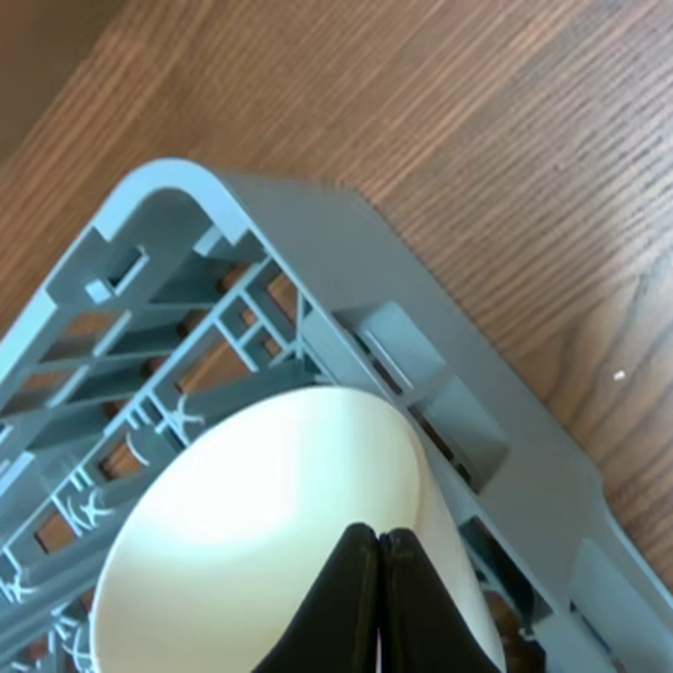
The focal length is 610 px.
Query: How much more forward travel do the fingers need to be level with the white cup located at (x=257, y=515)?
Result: Roughly 5.1 centimetres.
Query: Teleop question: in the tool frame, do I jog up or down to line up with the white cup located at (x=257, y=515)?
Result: Down.
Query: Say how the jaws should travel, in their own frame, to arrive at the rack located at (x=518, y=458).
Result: Right: 4.3 centimetres, then down: 4.3 centimetres, then forward: 8.1 centimetres.
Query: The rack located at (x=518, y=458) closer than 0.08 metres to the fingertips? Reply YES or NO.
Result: NO
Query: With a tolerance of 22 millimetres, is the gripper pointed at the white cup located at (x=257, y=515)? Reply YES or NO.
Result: NO
